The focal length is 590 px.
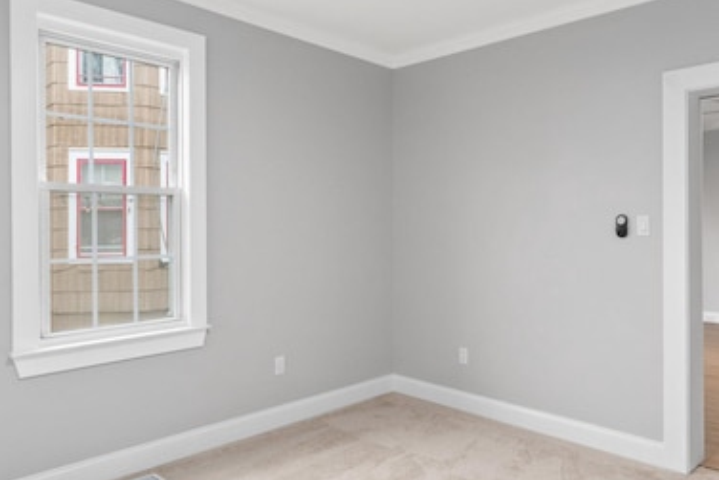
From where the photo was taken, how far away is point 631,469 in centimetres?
317

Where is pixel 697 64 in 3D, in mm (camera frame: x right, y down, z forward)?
(1808, -942, 3010)

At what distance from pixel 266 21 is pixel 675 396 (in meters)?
3.29

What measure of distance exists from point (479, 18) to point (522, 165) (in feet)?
3.29

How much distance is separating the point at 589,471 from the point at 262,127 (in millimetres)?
2794

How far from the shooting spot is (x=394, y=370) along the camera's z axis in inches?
188

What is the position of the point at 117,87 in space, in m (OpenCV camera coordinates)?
(-1.34, -0.86, 3.41)

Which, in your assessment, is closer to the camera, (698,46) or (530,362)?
(698,46)

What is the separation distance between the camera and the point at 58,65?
10.8ft

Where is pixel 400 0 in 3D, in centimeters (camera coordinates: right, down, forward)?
(26, -145, 353)

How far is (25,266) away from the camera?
2.89 meters

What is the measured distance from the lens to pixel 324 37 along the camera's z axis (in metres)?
4.14

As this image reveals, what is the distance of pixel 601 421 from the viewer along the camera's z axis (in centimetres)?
348

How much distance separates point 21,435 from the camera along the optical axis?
9.64ft

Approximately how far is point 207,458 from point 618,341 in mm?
2455

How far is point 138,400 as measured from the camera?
3.33 meters

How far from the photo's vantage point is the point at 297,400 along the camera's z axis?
4.09 m

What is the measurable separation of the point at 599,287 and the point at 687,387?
71 centimetres

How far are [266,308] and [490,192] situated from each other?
5.56 feet

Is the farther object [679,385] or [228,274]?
[228,274]

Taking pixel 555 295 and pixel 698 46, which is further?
pixel 555 295
